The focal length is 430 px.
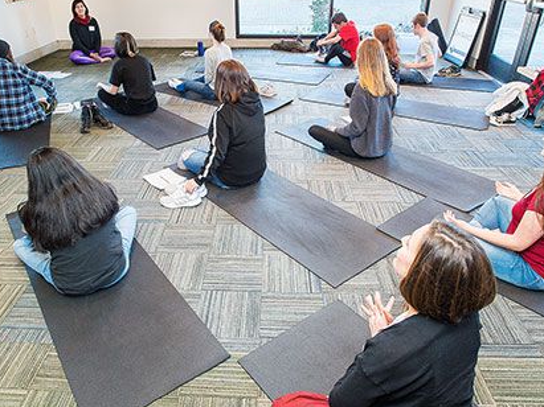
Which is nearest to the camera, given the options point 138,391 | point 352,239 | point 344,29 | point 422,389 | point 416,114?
point 422,389

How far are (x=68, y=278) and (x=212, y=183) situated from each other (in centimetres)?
142

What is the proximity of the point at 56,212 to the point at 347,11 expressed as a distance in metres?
6.66

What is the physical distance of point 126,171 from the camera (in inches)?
137

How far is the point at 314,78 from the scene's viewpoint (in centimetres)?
576

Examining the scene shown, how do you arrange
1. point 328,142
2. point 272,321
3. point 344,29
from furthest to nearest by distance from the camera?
point 344,29 → point 328,142 → point 272,321

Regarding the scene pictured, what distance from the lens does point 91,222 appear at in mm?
1935

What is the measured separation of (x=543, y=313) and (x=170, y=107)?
13.0 feet

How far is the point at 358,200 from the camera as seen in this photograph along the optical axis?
308 cm

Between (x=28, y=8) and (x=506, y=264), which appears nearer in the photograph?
(x=506, y=264)

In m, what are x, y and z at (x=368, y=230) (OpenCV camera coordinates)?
(0.61, 0.17, 2.73)

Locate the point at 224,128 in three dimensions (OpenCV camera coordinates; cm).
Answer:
(-32, -50, 287)

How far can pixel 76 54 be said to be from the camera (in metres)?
6.31

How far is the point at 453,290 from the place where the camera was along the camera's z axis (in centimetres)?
104

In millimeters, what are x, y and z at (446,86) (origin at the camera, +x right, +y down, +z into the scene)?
(2199, -1477, 5509)

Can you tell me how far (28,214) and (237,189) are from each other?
155 cm

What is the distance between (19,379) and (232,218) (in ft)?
4.94

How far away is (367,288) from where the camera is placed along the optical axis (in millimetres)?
2271

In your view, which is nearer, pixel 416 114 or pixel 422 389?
pixel 422 389

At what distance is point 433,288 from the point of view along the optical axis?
106 cm

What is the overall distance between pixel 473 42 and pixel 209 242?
5.41m

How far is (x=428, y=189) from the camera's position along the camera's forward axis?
3.20 meters
